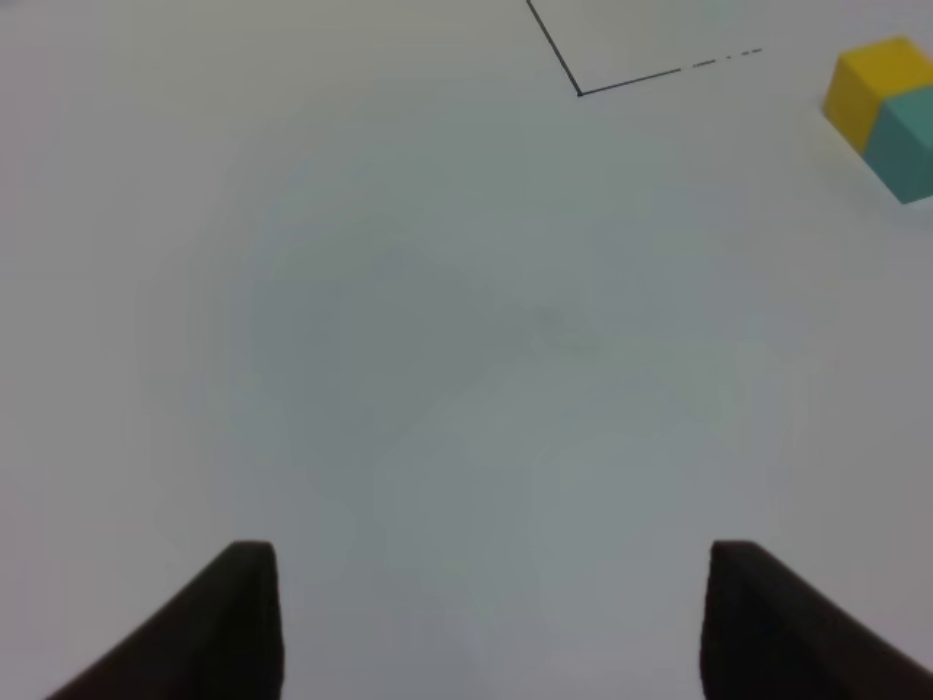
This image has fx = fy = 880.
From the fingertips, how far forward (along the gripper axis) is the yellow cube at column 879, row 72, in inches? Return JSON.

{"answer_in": 15.5}

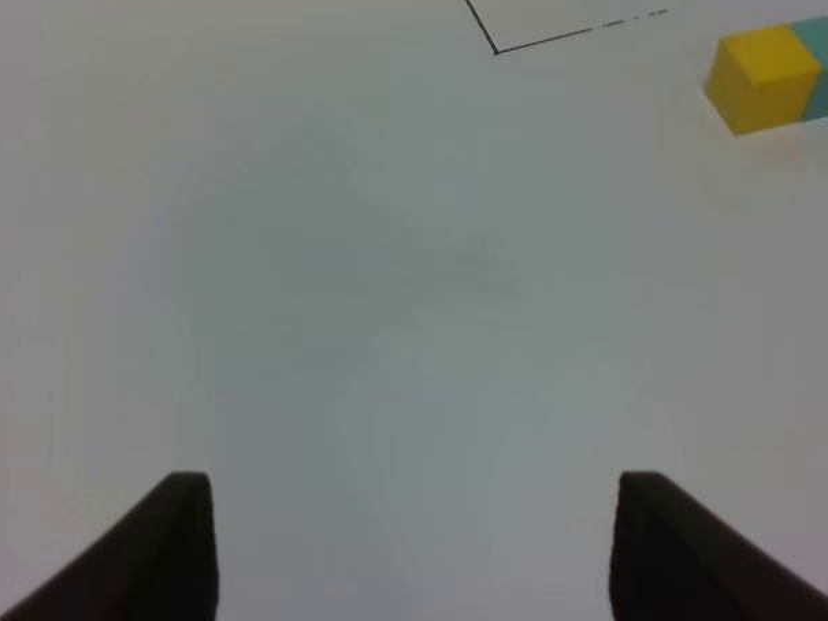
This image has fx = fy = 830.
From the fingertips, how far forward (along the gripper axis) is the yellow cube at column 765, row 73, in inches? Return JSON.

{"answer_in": 14.4}

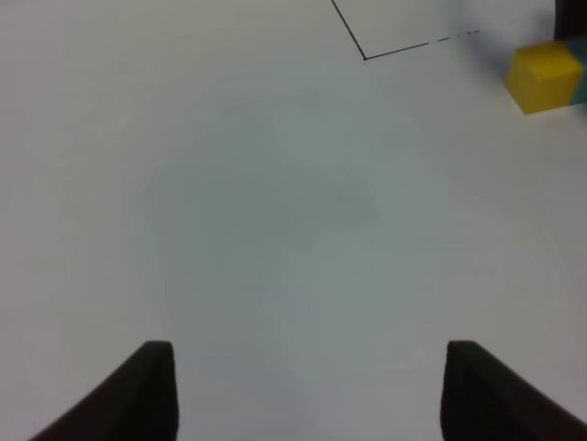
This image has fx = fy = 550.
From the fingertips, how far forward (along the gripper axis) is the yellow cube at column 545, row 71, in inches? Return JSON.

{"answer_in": 14.5}

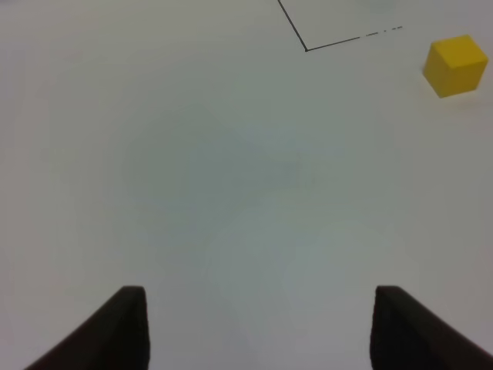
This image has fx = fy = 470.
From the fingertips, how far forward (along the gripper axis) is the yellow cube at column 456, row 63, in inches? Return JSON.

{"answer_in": 14.4}

